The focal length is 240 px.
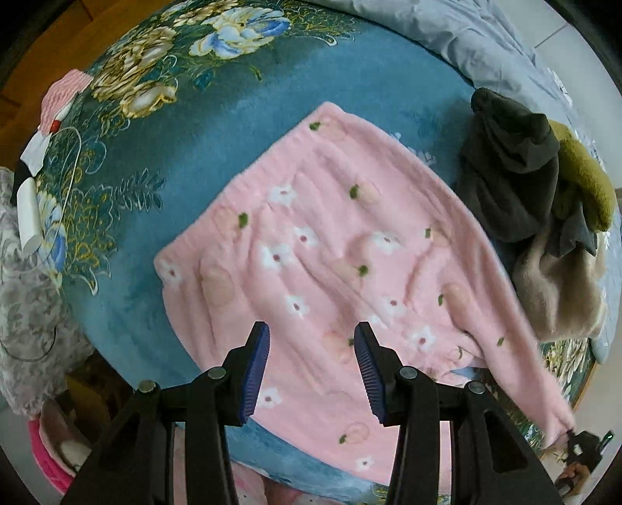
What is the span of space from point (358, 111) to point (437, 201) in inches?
6.51

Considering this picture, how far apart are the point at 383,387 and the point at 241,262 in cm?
20.5

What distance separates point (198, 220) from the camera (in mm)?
234

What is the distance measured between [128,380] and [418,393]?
14.81 inches

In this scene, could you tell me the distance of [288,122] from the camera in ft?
0.89

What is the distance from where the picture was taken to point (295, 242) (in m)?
0.26

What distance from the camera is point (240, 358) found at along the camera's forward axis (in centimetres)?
8.6

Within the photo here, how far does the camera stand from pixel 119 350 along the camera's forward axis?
0.802 feet

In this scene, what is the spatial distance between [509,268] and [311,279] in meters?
0.34

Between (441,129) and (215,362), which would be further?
(441,129)

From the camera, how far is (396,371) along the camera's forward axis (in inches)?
3.03

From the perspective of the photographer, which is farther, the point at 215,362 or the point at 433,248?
the point at 433,248

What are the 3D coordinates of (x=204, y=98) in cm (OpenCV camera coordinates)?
(-15.4, -24.6, 26.2)

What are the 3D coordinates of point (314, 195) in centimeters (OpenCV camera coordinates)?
(0.6, -7.8, 26.1)

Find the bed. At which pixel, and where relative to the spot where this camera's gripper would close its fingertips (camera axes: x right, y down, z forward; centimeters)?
(240,100), offset (-9.6, -26.7, 13.6)

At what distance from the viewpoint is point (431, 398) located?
0.197ft

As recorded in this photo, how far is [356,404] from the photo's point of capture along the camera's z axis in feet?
0.87
